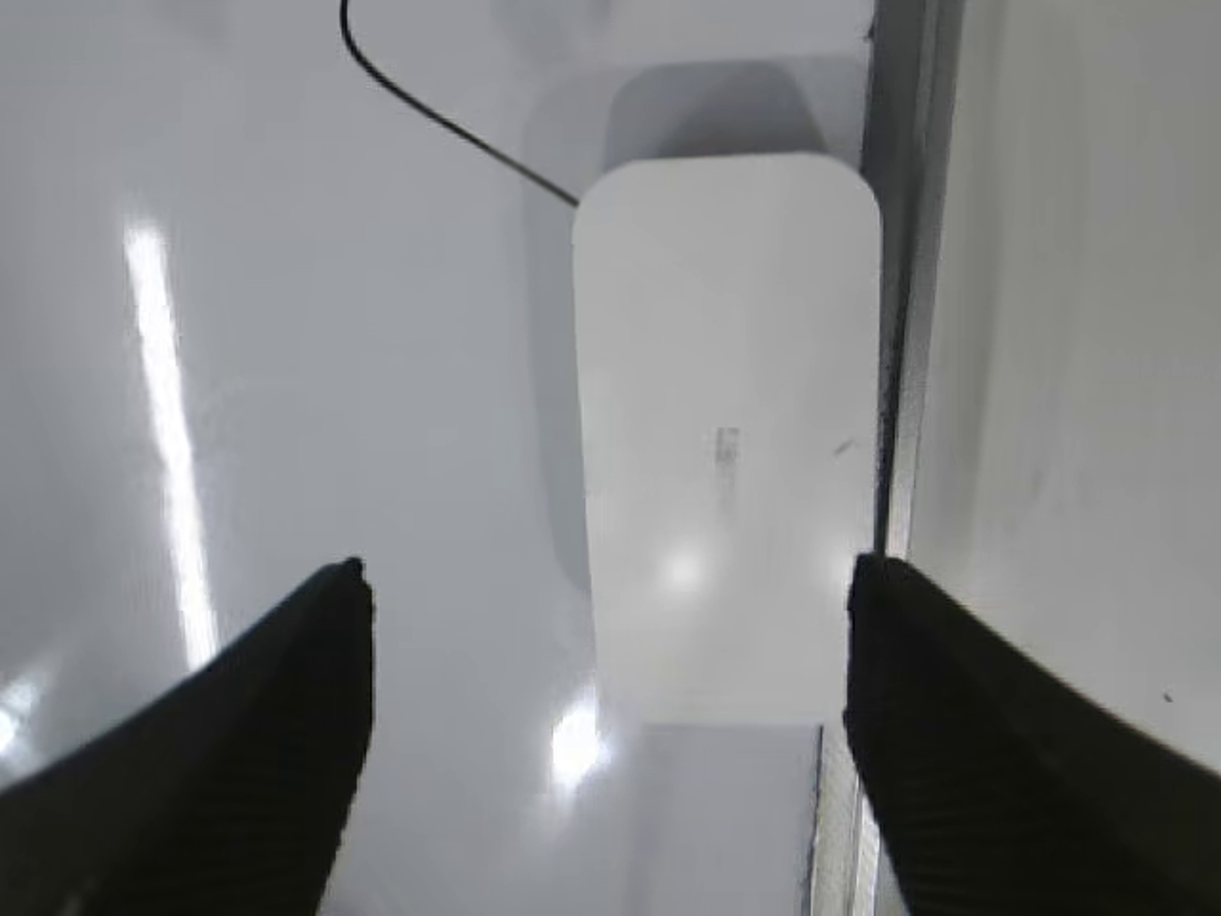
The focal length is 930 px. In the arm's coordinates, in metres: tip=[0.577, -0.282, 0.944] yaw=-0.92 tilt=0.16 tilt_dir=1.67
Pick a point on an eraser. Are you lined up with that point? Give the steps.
Eraser: at (725, 430)
Where the gripper would land: (651, 413)
Error right in the picture ≈ 0.015 m
Error up in the picture ≈ -0.003 m
Picture right, in the arm's axes = (cos(yaw), sin(yaw)) = (cos(-0.92), sin(-0.92)) = (0.606, -0.796)
Picture up, in the arm's axes = (-sin(yaw), cos(yaw)) = (0.796, 0.606)
Move = error right × picture right + error up × picture up = 0.015 × (0.606, -0.796) + (-0.003) × (0.796, 0.606) = (0.007, -0.014) m
Target = tip + move = (0.577, -0.282) + (0.007, -0.014) = (0.584, -0.296) m
Distance to move = √(0.007² + (-0.014)²) = 0.016 m
Lined up (within 0.02 m)? 0.016 < 0.02, so yes
